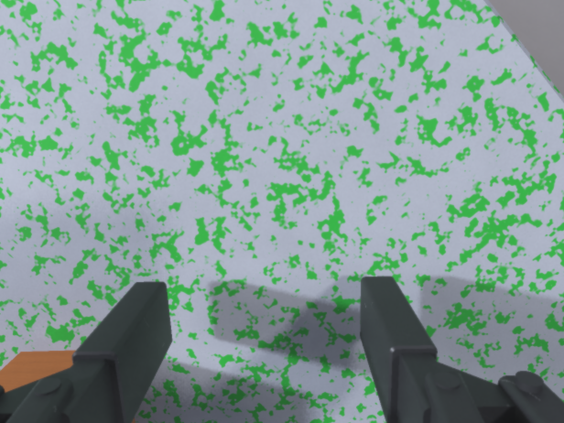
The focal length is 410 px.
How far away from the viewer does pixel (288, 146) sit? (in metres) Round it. It's 0.13 m away.
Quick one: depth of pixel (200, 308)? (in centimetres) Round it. Depth: 15 cm.
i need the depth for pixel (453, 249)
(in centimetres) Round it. Estimated at 14 cm.
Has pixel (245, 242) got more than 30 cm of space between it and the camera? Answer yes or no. no
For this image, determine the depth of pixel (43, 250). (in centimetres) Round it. Close to 14 cm.
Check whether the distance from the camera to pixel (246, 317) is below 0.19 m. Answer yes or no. yes
